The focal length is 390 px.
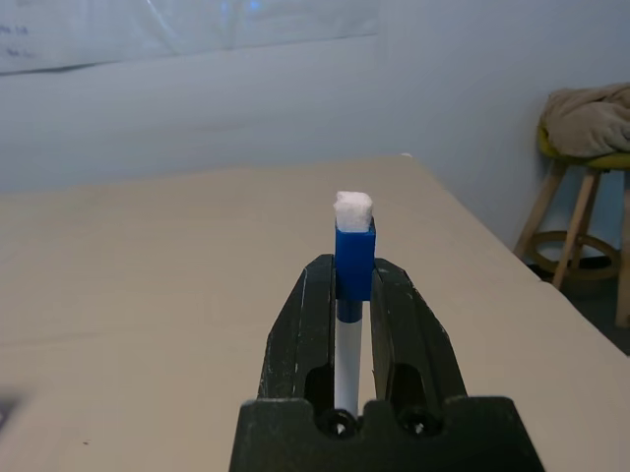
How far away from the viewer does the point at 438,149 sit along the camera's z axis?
1.469 metres

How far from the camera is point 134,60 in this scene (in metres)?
1.261

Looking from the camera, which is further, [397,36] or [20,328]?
[397,36]

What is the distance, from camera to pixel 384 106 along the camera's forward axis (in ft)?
4.545

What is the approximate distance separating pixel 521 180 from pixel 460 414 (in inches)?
67.30

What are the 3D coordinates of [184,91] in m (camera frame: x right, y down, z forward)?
(-0.434, -0.483, 1.318)

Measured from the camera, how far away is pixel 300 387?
0.244ft

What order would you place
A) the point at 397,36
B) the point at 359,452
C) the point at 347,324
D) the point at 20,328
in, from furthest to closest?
the point at 397,36
the point at 20,328
the point at 347,324
the point at 359,452

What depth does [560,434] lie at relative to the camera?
316mm

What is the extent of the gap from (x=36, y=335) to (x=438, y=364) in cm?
55.1

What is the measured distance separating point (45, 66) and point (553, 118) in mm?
1669

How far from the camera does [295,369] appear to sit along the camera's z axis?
7.9cm

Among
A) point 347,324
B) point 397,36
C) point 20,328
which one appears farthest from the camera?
point 397,36

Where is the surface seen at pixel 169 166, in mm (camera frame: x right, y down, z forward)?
(-525, -247, 1432)

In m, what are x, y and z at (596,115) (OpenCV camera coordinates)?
(0.852, -0.353, 1.158)

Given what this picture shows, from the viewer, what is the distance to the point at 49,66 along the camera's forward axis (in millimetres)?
1244

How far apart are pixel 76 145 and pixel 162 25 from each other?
52.9 cm

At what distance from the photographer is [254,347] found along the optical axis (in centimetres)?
43.2

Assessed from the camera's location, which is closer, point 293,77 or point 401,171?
point 401,171

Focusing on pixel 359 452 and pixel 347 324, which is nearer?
pixel 359 452

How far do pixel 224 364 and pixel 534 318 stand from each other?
1.151 feet

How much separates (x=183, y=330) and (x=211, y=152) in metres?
1.059

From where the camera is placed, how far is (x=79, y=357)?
43.9cm
